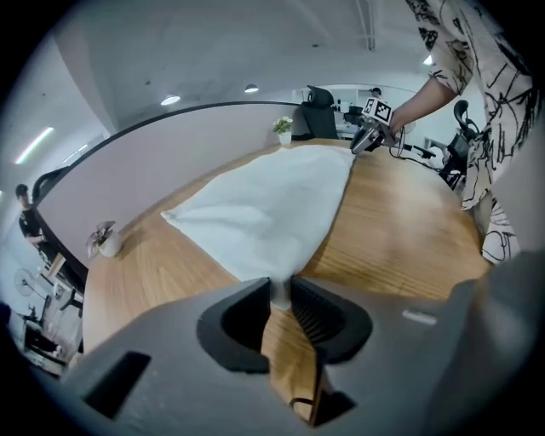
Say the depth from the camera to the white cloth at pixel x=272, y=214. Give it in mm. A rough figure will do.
170 mm
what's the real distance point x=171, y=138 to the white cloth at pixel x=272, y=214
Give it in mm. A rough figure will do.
436 mm
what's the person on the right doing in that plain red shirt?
the shirt isn't plain red, it's a light one with dark line patterns, and they're holding a gripper-like device by the cloth.
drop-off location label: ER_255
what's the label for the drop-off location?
the drop-off location label is ER_255.
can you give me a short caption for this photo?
two handheld grippers at work on a white cloth on a wooden table.
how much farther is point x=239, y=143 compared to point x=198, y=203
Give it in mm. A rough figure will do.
286 mm
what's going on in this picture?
a gripper's jaws are at the near corner of a white cloth on a wooden table, while a person in a patterned shirt holds another device at the far side, in what looks like an office.
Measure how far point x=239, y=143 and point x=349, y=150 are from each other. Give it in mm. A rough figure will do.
460 mm
